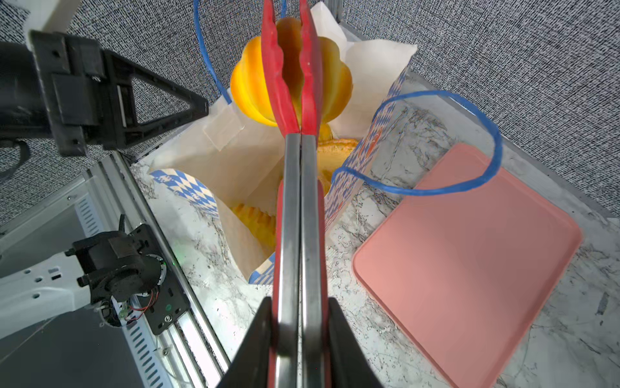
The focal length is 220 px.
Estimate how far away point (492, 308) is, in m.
0.378
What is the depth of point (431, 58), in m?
0.560
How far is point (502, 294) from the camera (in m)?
0.384
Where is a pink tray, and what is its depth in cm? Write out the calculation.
Pixel: (461, 264)
Edges: (410, 339), (520, 181)
Apparent size = √((520 − 410)² + (339 − 181)²) = 193 px
Physical size ≈ 37.9 cm
Distance from the camera = focal length × physical size / apparent size = 220 × 37.9 / 193 = 43.2 cm
